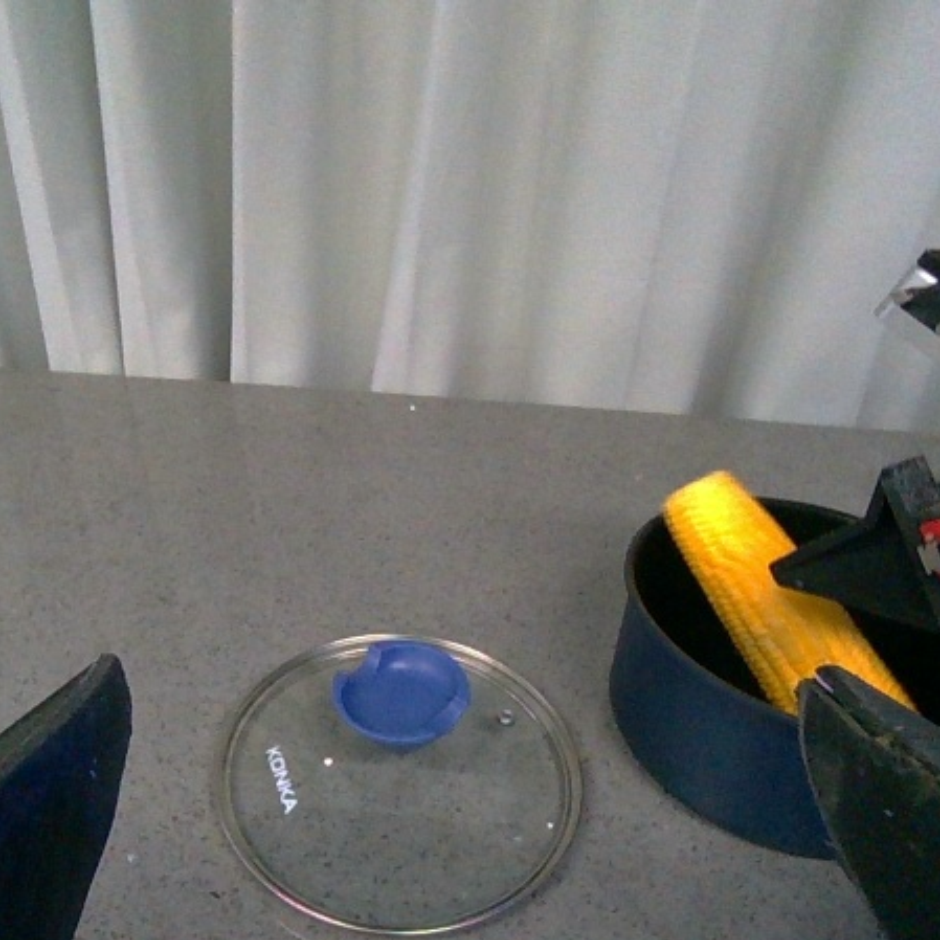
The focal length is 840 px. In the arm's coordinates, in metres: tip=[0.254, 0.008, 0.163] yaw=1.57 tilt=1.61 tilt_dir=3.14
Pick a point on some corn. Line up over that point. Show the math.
Corn: pixel (788, 633)
Going straight down, the gripper lands: below the picture
Error right in the picture ≈ 0.172 m
Error up in the picture ≈ 0.211 m
Picture right, in the arm's axes = (cos(yaw), sin(yaw)) = (cos(1.57), sin(1.57)) = (0.001, 1.000)
Picture up, in the arm's axes = (-sin(yaw), cos(yaw)) = (-1.000, 0.001)
Move = error right × picture right + error up × picture up = 0.172 × (0.001, 1.000) + 0.211 × (-1.000, 0.001) = (-0.211, 0.172) m
Goal = tip + move = (0.254, 0.008) + (-0.211, 0.172) = (0.043, 0.180) m
Distance to move = √((-0.211)² + 0.172²) = 0.272 m
Lined up already (within 0.02 m)? 0.272 ≥ 0.02, so no
